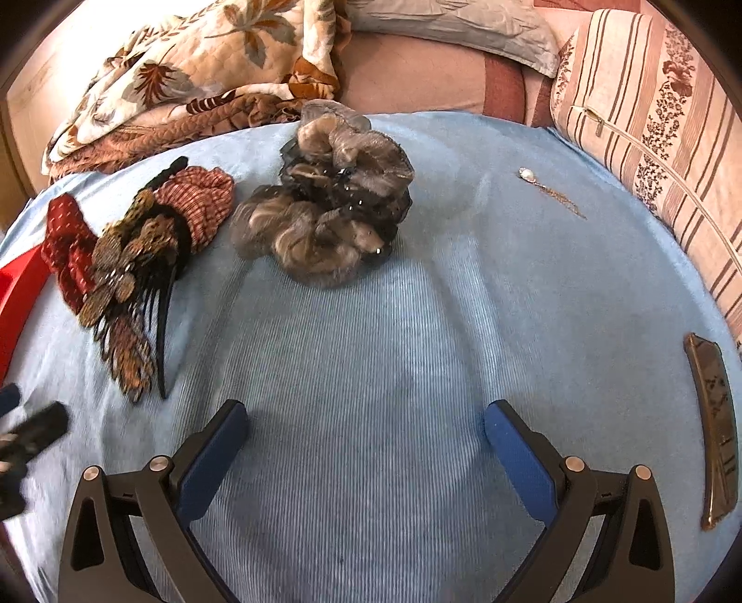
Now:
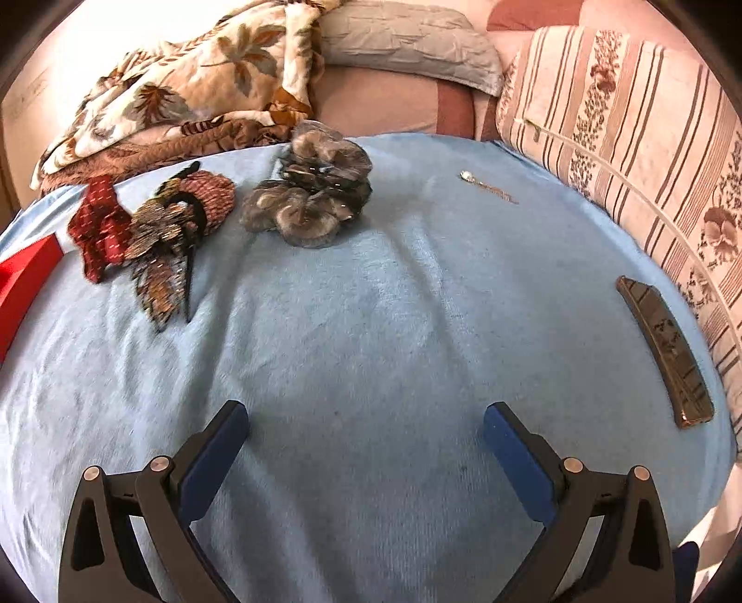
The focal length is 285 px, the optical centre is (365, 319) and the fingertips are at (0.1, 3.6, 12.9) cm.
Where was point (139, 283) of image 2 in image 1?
[104, 347]
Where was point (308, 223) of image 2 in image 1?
[318, 257]
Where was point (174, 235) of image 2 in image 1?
[130, 290]
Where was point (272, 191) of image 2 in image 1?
[269, 206]
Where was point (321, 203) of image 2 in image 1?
[337, 229]
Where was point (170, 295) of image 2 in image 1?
[139, 367]
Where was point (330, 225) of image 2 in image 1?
[349, 261]
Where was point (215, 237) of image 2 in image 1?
[204, 257]
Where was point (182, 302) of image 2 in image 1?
[154, 377]
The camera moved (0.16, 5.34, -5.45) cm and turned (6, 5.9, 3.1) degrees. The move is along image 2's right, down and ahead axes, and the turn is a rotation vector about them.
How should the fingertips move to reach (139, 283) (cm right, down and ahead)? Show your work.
Match in image 1: (104, 347)
Lens distortion: too large to triangulate
Estimated depth: about 13.5 cm
Right of the camera: about -14.1 cm
Down from the camera: about -2.3 cm
From the fingertips = (right, down, depth) - fingertips = (-14.1, -2.3, 13.5) - (0.1, 3.6, 12.9) = (-14.2, -5.9, 0.6) cm
Between the fingers? no
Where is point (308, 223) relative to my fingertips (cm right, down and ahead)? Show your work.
Match in image 1: (318, 257)
Lens distortion: small
Without the rotation = (318, 257) rotated by (-6, -5.9, -3.1) degrees = (286, 290)
Shift in y = 290 - 223 = 67 px
Pixels from centre = 290 - 319 = -29 px
Depth = (focal length * move down - pixels from centre * move ahead) / shift = (285 * 5.34 - (-29) * (-5.45)) / 67 = (1521.9 - 158.05) / 67 = 1363.85 / 67 = 20.4 cm
Right of the camera: about -4.3 cm
Down from the camera: about -7.2 cm
From the fingertips = (right, down, depth) - fingertips = (-4.3, -7.2, 20.4) - (0.1, 3.6, 12.9) = (-4.4, -10.8, 7.5) cm
Between the fingers? no
